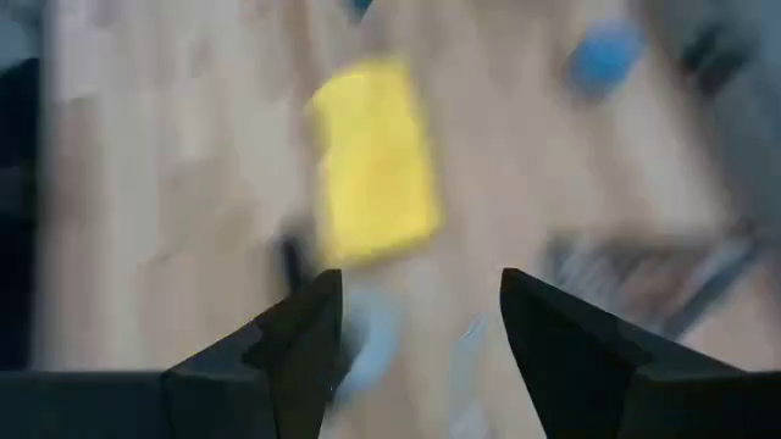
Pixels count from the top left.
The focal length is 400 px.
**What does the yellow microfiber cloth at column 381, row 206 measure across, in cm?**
Somewhere near 11.9 cm.

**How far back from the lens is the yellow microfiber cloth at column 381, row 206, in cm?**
It's about 40.0 cm away.

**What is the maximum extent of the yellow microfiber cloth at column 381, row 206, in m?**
0.208 m.

